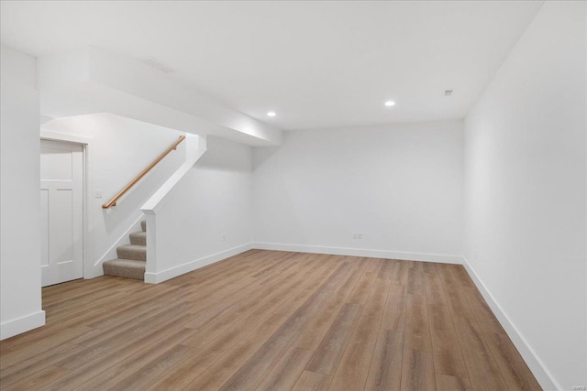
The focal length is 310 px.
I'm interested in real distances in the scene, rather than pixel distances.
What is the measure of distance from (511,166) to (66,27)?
3.74m

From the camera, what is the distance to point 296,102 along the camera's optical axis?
4.34 meters

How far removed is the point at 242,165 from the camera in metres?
6.42

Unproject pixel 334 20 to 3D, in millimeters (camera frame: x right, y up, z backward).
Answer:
(300, 1286, -2268)

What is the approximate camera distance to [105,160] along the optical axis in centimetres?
480

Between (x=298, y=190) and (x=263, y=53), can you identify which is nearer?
(x=263, y=53)

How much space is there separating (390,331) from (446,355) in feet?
1.66

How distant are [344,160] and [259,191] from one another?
197 centimetres

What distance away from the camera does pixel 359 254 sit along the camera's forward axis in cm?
604

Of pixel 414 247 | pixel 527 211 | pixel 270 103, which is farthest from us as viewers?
pixel 414 247

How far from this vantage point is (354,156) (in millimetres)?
6043

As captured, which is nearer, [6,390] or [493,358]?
[6,390]

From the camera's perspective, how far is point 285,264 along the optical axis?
5.41m

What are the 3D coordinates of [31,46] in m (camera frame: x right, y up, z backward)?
(-2.25, 1.29, -2.66)

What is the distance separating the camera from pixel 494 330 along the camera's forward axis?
9.12ft

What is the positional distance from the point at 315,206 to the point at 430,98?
3017mm

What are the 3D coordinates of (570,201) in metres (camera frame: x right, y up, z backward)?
(1.48, -0.03, -1.64)

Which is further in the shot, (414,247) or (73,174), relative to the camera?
(414,247)

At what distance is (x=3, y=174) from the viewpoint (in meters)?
2.64

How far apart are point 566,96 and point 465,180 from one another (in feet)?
12.3

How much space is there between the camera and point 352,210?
6070mm

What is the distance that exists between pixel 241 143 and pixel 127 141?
2.02 m

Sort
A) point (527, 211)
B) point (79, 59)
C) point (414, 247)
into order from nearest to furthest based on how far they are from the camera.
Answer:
1. point (527, 211)
2. point (79, 59)
3. point (414, 247)
